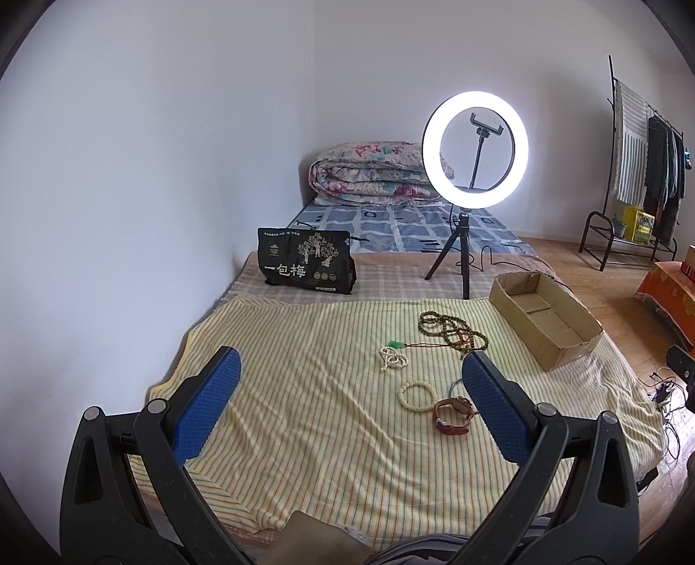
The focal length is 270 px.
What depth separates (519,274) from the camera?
1.847ft

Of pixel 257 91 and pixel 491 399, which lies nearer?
pixel 491 399

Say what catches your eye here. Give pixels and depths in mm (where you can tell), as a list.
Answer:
- red-brown leather strap watch (452, 417): 332 mm
- cream bead bracelet (417, 394)
- red cord (429, 345)

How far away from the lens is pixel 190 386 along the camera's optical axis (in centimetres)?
7.7

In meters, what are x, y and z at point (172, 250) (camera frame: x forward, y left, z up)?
(0.430, 0.336, 0.045)

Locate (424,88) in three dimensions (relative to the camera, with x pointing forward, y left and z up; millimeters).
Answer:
(1385, -495, 1207)

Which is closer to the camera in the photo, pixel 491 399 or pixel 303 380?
pixel 491 399

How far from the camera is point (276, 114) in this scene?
884 millimetres

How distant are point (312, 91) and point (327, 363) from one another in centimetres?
156.3

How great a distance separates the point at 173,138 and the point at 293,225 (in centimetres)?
77.3

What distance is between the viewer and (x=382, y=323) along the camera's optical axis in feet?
1.733

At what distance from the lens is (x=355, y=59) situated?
1322 mm

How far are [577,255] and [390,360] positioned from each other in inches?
81.87

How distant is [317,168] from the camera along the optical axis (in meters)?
1.257

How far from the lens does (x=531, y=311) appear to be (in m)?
0.514

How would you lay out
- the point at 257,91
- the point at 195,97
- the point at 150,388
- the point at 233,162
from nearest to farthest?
1. the point at 150,388
2. the point at 195,97
3. the point at 233,162
4. the point at 257,91

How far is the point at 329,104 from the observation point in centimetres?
149.4

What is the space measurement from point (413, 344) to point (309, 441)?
25.6cm
